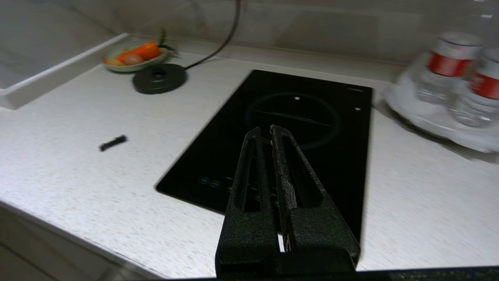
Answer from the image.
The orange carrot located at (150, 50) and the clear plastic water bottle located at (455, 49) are 0.72 m apart.
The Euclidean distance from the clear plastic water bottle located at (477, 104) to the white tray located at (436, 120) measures 0.06 m.
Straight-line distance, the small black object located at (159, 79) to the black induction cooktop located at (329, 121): 0.43 m.
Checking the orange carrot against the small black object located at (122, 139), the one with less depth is the small black object.
